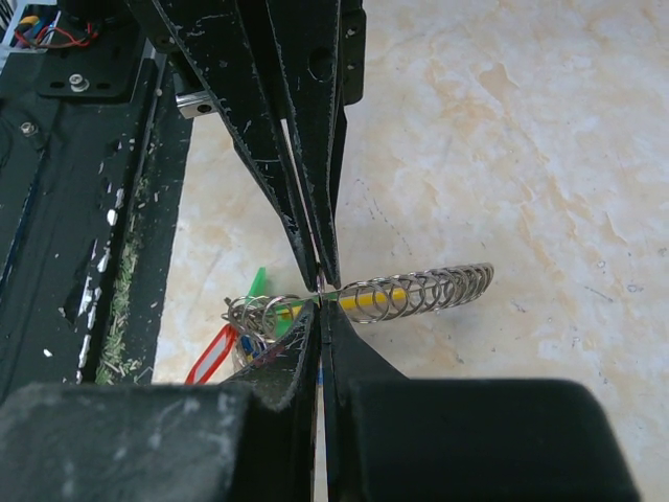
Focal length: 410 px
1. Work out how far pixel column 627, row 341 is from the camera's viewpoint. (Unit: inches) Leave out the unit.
10.1
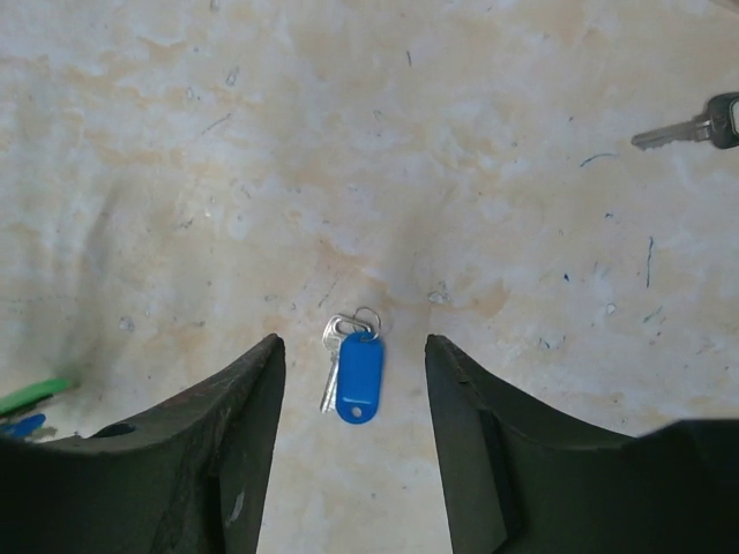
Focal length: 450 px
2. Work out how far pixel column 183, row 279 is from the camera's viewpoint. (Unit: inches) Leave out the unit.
9.6
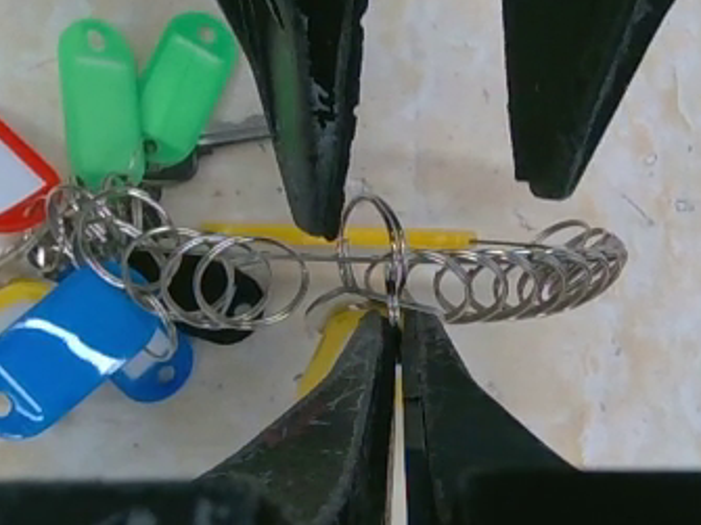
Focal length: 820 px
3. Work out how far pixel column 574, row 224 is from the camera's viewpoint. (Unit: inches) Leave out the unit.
11.2
